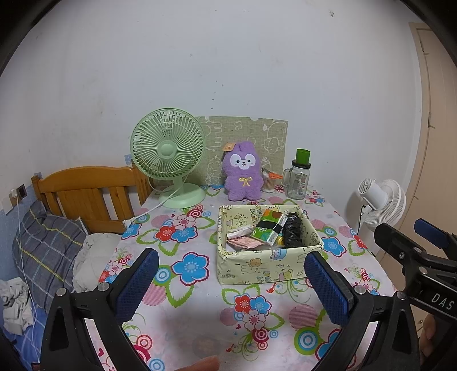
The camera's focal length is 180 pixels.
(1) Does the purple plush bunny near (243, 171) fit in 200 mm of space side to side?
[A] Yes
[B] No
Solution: [A]
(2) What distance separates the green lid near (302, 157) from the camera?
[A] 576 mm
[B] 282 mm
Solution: [A]
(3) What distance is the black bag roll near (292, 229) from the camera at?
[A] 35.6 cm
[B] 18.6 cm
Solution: [A]
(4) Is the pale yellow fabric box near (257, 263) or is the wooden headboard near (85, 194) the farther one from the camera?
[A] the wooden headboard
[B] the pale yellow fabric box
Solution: [A]
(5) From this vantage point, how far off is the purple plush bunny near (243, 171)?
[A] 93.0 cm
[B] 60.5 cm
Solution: [B]
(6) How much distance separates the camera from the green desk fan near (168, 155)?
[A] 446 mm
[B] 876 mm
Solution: [A]
